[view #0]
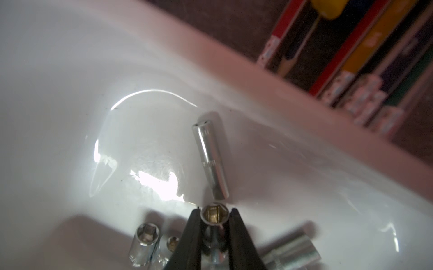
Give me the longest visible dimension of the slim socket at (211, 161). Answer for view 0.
49 mm
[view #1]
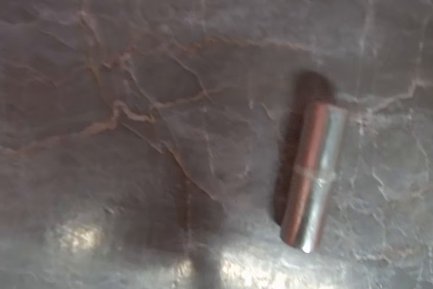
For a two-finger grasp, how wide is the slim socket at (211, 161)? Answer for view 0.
12 mm
